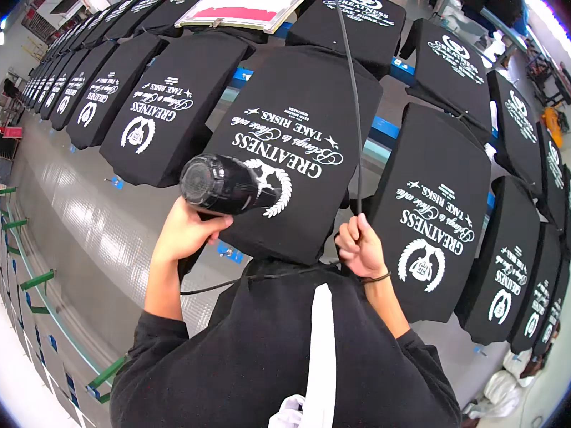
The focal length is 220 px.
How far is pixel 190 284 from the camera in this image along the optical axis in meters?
1.37

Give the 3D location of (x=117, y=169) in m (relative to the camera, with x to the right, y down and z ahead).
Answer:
(-0.612, -0.163, 0.620)

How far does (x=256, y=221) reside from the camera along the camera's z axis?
0.56 m

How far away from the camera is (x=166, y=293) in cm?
28.5

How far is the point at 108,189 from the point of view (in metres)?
1.54

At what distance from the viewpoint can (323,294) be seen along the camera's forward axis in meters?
0.32

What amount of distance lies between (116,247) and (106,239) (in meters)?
0.17

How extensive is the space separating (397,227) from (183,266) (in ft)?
1.70

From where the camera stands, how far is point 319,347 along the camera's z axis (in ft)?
0.62

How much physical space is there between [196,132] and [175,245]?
0.51m

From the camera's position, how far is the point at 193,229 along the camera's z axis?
29.3 centimetres

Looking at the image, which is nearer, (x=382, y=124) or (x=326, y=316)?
(x=326, y=316)

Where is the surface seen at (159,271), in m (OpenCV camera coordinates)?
(-0.186, 0.086, 0.278)

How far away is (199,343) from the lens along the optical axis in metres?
0.21

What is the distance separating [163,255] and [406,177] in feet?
2.01

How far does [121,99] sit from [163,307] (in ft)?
2.99

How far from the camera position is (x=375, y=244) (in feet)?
1.23

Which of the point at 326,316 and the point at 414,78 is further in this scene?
the point at 414,78

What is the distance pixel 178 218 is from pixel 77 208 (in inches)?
97.06

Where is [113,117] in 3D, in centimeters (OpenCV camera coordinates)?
(-72.6, -41.2, 64.8)
